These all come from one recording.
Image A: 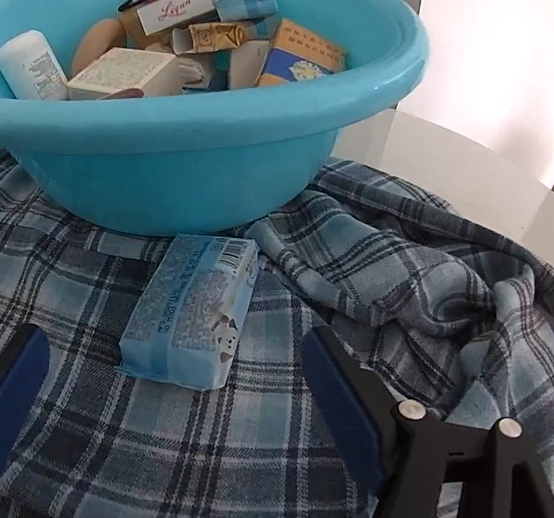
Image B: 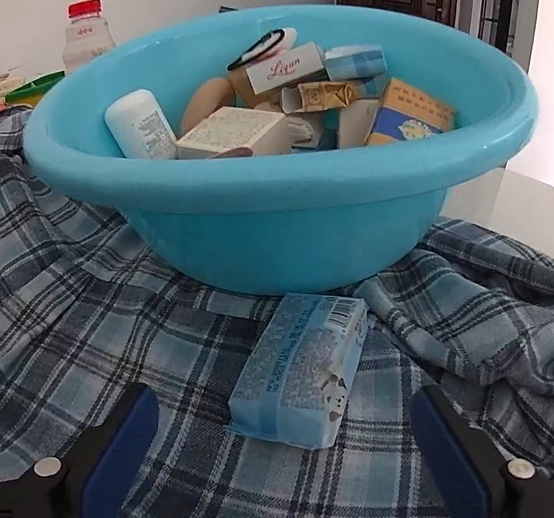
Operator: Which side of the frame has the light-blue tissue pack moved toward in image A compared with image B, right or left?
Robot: Left
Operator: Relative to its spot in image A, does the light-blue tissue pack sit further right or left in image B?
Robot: Right
